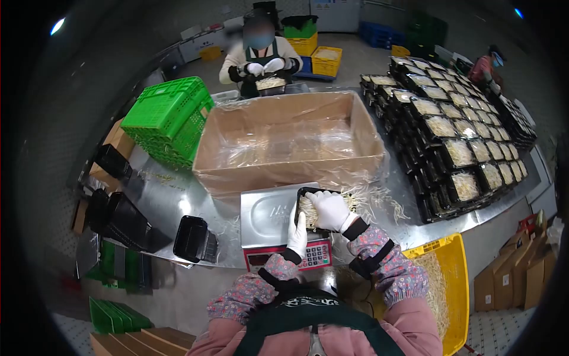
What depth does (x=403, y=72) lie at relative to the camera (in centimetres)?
80.8

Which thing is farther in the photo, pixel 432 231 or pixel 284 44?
pixel 284 44

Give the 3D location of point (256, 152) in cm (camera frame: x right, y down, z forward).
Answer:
(-17.0, -11.4, 87.5)

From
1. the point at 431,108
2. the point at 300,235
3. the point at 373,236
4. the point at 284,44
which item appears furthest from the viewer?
the point at 284,44

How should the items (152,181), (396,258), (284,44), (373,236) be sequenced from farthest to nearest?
1. (284,44)
2. (152,181)
3. (373,236)
4. (396,258)

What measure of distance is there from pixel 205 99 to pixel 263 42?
1.661ft

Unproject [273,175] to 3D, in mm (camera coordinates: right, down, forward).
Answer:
(-64, -1, 647)

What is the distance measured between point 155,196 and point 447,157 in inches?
53.67

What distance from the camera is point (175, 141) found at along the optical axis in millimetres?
684

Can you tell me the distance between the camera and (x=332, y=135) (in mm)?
900

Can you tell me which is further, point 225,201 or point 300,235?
point 225,201

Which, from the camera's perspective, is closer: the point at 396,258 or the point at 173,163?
the point at 396,258

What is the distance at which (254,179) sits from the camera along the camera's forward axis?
0.664m

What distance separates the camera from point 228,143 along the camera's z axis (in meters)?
0.935

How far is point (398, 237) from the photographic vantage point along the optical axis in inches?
24.17

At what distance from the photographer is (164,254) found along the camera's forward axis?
0.647 metres

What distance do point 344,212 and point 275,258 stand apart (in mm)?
203

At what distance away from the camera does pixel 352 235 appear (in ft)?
1.281

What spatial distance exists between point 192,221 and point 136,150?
2.966 feet

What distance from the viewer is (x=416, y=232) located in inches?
24.15

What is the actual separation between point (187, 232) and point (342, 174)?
682mm

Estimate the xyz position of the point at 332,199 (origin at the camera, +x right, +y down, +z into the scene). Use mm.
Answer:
(104, 60, 451)

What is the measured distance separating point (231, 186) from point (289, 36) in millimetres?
2443
